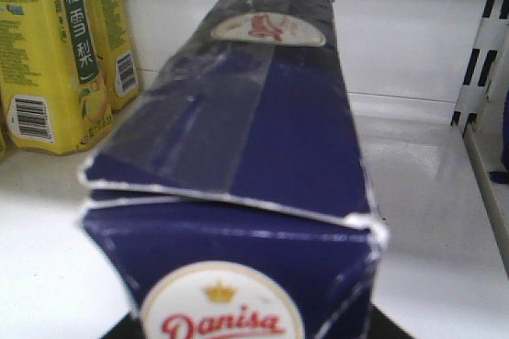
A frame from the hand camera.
| TCP correction for the carton at x=232, y=214 | left by 0.3 centimeters and up by 4.6 centimeters |
| sensor-to-carton at x=232, y=214 distance | 6.0 centimeters |
